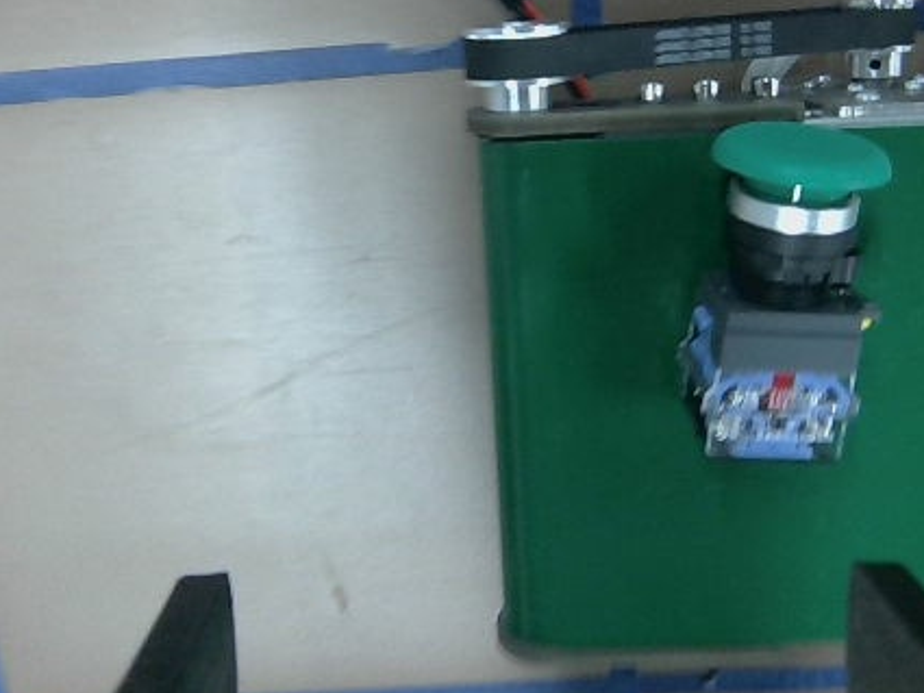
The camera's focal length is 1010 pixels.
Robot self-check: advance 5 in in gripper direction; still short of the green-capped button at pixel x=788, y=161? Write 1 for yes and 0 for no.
0
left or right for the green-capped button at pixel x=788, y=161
right
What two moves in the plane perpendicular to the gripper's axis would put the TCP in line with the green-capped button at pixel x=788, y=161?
right by 2.5 in and up by 2.5 in
